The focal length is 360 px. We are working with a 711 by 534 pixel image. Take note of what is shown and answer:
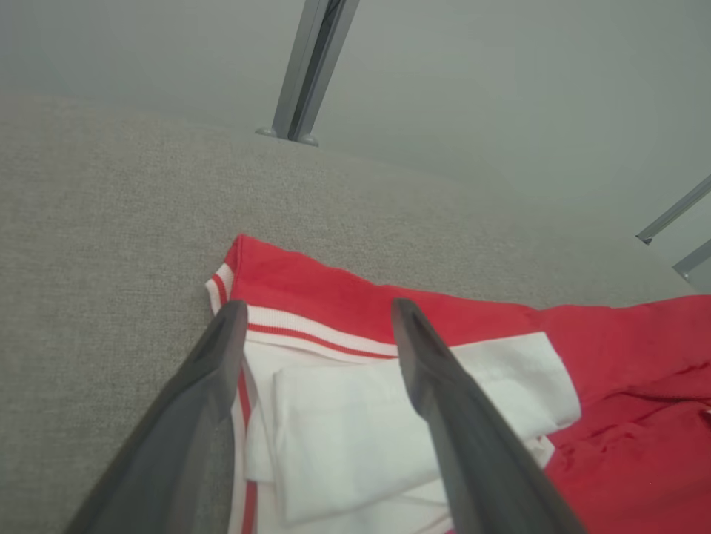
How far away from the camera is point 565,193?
89.2cm

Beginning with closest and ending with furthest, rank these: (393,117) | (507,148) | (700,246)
1. (393,117)
2. (507,148)
3. (700,246)

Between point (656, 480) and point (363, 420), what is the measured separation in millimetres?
179

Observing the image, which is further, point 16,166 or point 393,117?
point 393,117

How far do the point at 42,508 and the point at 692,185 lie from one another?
1307 mm

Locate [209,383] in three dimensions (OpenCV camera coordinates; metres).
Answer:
(-0.030, 0.024, 0.071)

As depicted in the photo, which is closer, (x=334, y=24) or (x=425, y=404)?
(x=425, y=404)

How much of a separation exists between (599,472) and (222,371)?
210 mm

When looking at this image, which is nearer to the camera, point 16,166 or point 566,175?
point 16,166

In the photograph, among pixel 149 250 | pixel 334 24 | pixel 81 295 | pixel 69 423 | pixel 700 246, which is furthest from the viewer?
pixel 700 246

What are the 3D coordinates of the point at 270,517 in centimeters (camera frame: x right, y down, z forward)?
(-2.7, 8.2, 11.2)

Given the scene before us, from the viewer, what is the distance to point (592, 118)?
75.4 cm

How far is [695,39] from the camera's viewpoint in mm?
670

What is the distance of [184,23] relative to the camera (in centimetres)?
47.6

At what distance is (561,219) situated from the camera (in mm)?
488

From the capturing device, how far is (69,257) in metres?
0.160

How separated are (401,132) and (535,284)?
1.520ft

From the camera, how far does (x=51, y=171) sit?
0.641 ft

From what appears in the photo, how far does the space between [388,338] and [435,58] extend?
22.46 inches

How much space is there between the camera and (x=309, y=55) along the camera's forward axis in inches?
21.88

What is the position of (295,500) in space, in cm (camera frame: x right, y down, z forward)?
(-1.9, 7.4, 10.9)

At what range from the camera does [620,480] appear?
0.616 ft

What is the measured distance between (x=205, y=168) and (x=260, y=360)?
0.564 feet
